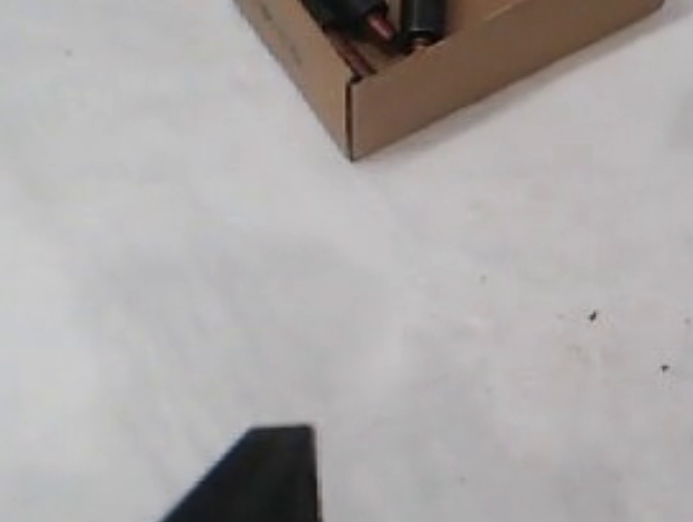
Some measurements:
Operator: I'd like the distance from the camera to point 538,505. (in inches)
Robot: About 15.7 inches.
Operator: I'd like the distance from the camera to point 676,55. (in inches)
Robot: About 19.1 inches.
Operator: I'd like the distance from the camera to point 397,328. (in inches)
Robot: About 16.9 inches.
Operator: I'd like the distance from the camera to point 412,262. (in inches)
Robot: About 17.4 inches.
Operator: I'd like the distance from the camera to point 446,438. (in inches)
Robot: About 16.1 inches.
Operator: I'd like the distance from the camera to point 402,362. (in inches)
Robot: About 16.7 inches.
